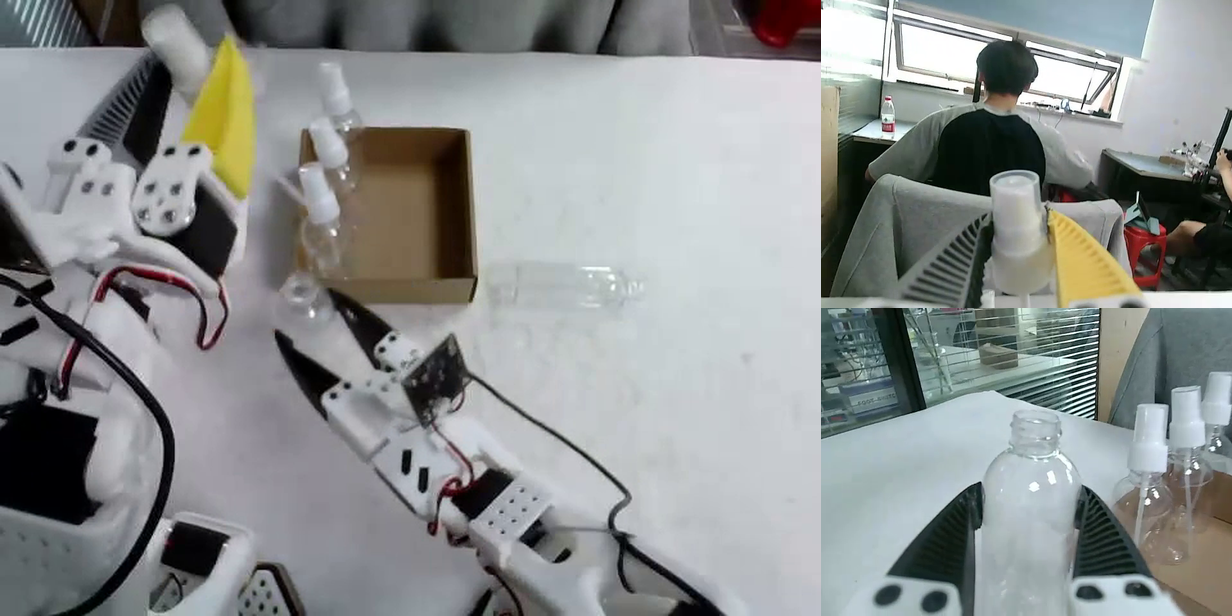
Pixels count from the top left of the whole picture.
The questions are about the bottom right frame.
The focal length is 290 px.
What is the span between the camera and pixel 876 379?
68.7cm

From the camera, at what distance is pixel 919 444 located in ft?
1.735

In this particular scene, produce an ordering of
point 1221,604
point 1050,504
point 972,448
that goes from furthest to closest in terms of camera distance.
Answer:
point 972,448
point 1221,604
point 1050,504

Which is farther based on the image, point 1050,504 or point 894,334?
point 894,334

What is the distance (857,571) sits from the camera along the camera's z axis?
0.876 ft

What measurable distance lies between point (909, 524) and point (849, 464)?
22.4 cm

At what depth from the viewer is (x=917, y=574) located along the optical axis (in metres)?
0.083

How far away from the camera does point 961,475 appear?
418mm

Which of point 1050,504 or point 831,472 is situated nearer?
point 1050,504

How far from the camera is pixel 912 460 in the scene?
0.470 metres

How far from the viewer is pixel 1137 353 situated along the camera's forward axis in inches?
18.01

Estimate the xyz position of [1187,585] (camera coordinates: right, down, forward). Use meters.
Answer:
(0.139, 0.110, 0.258)

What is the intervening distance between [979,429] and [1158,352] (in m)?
0.344

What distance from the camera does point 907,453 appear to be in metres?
0.492

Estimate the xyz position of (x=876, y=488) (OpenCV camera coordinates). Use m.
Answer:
(-0.212, 0.036, 0.396)

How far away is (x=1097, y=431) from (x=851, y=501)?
1.330 ft

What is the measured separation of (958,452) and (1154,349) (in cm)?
34.9
